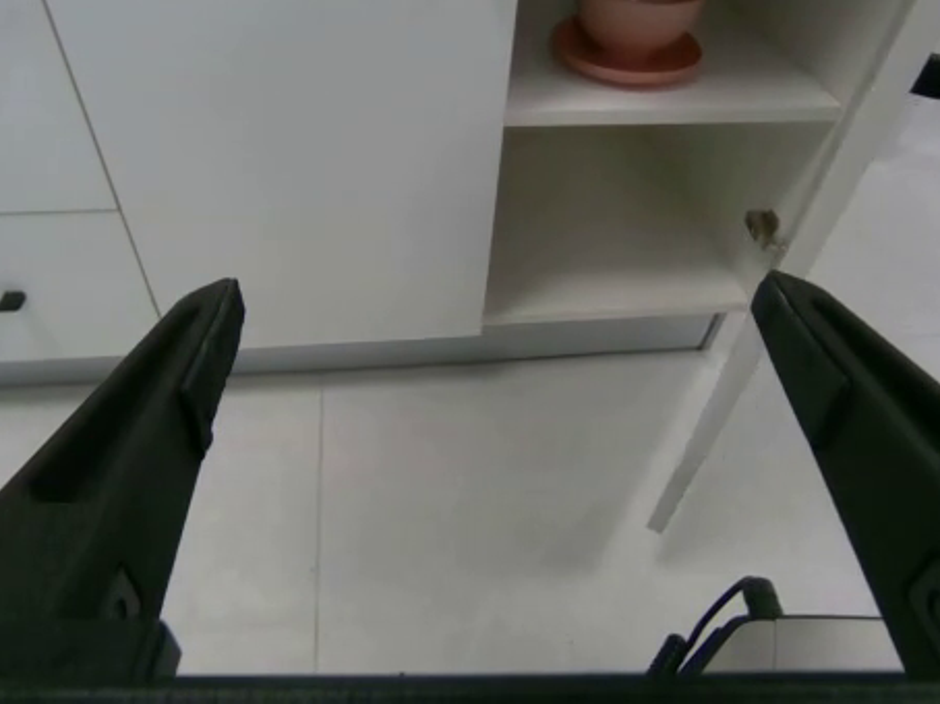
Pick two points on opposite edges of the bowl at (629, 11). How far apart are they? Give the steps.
Real size ≈ 12.6 cm
Endpoints: (578, 11), (698, 11)
Apparent size = 698 − 578 = 120 px
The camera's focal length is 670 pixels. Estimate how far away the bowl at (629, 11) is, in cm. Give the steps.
Distance from the camera = focal length × real size / apparent size = 670 × 12.6 / 120 = 70.3 cm
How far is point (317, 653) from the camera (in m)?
0.692
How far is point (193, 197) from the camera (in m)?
0.665
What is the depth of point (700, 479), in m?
0.849
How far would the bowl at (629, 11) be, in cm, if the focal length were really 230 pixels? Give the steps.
Distance from the camera = focal length × real size / apparent size = 230 × 12.6 / 120 = 24.1 cm
